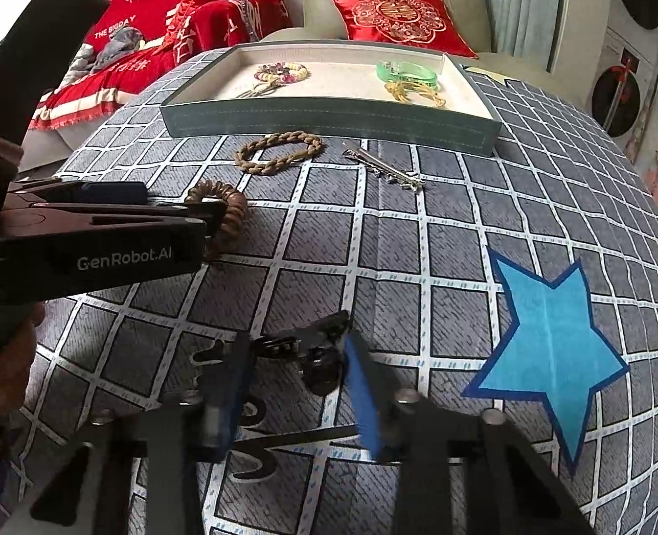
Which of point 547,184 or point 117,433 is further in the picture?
point 547,184

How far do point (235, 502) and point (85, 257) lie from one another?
0.106m

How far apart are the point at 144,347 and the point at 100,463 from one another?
0.297ft

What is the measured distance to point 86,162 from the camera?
22.9 centimetres

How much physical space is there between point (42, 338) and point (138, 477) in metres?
0.112

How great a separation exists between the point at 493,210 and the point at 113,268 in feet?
0.692

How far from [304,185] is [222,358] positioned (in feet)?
0.391

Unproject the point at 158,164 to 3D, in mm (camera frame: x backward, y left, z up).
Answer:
(-211, 140, 87)

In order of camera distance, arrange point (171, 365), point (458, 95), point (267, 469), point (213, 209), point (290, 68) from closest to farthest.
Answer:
point (267, 469) → point (171, 365) → point (213, 209) → point (458, 95) → point (290, 68)

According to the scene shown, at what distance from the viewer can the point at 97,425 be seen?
5.6 centimetres

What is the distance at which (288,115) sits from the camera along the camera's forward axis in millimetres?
211

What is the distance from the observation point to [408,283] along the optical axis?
0.486 feet

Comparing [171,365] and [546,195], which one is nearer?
[171,365]

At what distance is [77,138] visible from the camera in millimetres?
913

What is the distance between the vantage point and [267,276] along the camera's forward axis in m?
0.150

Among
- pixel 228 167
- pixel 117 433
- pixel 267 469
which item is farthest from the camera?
pixel 228 167

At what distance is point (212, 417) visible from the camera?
0.070 m

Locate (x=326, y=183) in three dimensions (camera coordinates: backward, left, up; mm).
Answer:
(-191, 1, 55)

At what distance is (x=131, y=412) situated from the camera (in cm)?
10.6

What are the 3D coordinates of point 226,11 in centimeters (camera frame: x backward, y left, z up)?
(-62.3, 28.1, 77.6)

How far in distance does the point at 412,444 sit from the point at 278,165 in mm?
183

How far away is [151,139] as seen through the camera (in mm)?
239

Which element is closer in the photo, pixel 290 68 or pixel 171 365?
pixel 171 365
